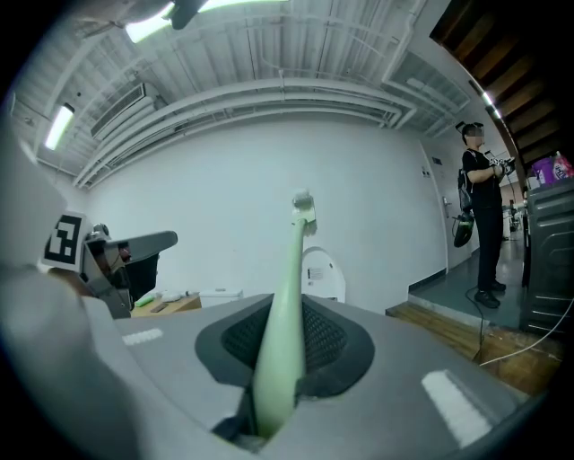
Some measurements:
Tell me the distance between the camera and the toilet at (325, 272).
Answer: It's 109 centimeters away.
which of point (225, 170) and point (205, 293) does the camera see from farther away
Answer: The farther one is point (225, 170).
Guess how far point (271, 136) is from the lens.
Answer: It's about 136 centimeters away.
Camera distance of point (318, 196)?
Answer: Roughly 127 centimeters from the viewpoint.
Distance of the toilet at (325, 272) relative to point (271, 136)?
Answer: It comes to 153 centimeters.
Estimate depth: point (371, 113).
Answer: Close to 132 centimeters.
